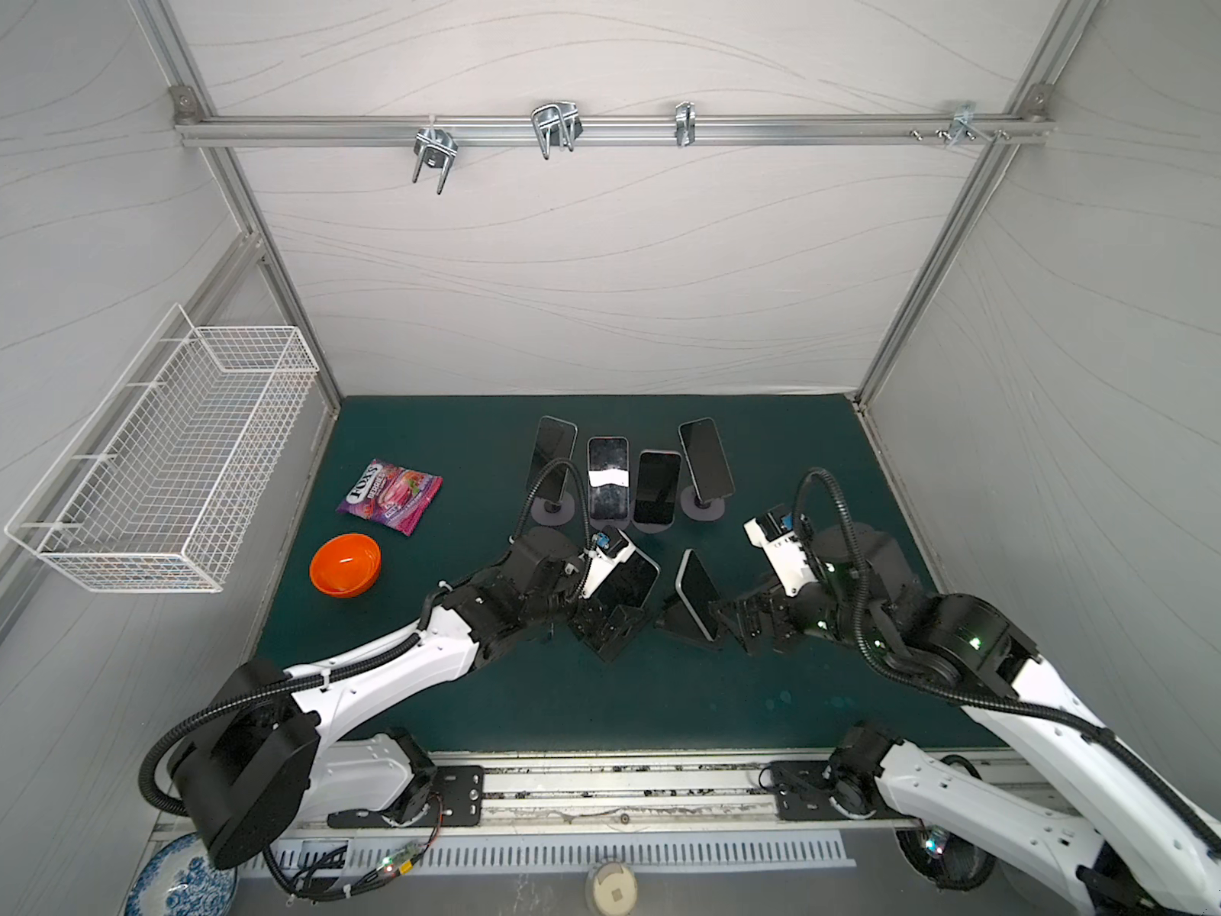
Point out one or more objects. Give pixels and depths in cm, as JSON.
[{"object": "orange plastic bowl", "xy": [347, 564], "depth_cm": 95.1}, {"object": "base mounting rail", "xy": [610, 791], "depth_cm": 76.7}, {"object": "front right phone", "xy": [690, 575], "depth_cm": 77.9}, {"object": "purple Fox's candy bag", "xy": [389, 496], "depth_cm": 104.3}, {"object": "white wire basket", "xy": [182, 458], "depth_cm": 72.8}, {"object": "grey round stand base", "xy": [543, 511], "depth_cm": 105.5}]
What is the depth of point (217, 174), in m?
0.861
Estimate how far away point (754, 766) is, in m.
0.791
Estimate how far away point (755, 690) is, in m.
0.849
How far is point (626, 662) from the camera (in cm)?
87.5
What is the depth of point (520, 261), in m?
0.995
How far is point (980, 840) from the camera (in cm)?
56.0
